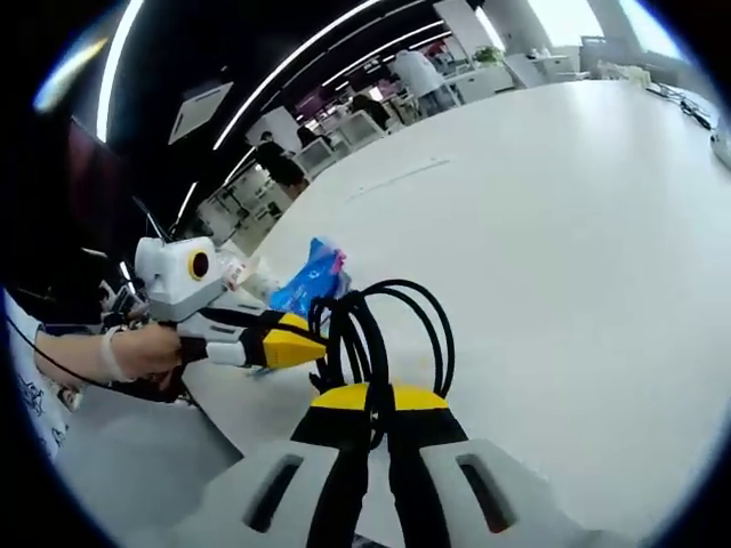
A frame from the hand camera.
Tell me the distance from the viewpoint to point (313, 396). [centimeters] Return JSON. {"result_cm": 22.5}
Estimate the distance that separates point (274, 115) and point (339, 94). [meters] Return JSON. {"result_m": 2.253}
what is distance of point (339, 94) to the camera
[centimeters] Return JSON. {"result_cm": 280.7}
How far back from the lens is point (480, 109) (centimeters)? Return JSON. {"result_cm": 60.6}
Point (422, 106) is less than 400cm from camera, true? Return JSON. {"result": true}
